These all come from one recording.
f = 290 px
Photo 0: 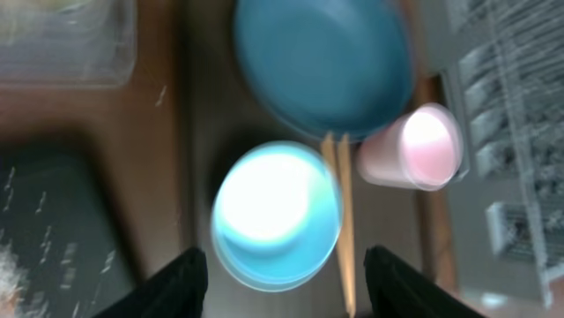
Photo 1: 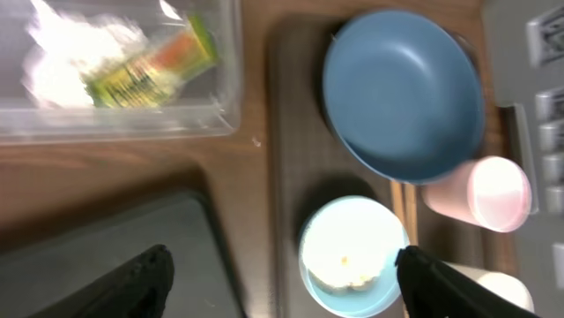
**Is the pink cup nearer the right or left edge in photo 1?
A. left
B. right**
B

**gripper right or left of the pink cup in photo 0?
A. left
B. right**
A

